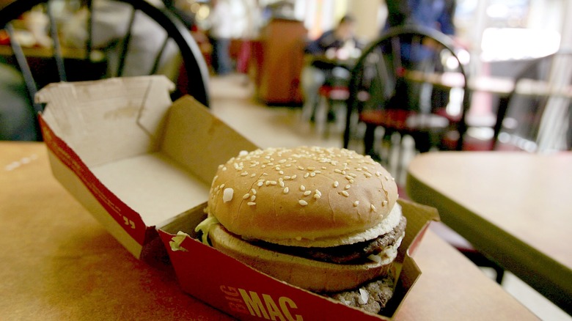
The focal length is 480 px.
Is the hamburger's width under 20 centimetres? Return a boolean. True
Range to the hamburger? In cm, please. About 22.0 centimetres
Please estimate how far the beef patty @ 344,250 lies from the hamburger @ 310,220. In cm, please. About 2.5 centimetres
